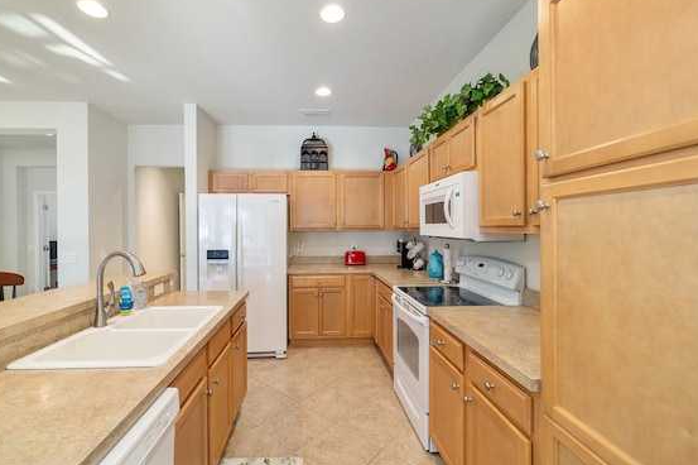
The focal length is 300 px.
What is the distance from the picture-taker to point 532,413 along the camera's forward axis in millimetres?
1031

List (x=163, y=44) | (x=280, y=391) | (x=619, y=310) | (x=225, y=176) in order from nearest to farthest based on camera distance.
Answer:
(x=619, y=310) < (x=163, y=44) < (x=280, y=391) < (x=225, y=176)

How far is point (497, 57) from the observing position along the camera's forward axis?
2118 millimetres

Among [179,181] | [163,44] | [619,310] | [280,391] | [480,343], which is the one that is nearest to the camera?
[619,310]

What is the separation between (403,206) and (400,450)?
216cm

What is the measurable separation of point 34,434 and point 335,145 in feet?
12.2

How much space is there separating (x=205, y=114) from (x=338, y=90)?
1.64 metres

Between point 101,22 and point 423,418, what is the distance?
10.6ft

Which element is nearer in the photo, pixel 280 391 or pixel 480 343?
pixel 480 343

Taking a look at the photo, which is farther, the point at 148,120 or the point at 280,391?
the point at 148,120

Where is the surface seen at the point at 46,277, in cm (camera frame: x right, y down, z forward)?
(-498, 74, 448)

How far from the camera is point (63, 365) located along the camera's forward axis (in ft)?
3.05

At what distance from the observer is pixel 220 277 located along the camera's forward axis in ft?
9.82

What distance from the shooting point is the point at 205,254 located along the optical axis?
117 inches

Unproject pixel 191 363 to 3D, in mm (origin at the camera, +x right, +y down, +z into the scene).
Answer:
(-659, 540, 1179)

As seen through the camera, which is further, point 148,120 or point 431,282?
point 148,120

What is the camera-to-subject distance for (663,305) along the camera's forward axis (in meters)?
0.65

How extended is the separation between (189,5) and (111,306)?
1.77 metres

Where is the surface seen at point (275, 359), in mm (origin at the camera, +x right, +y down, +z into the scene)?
(-794, 1342, 3088)

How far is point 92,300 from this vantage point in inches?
52.5

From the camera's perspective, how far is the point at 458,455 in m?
1.46

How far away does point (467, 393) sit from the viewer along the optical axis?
140 cm

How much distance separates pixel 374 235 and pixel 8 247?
18.2 feet
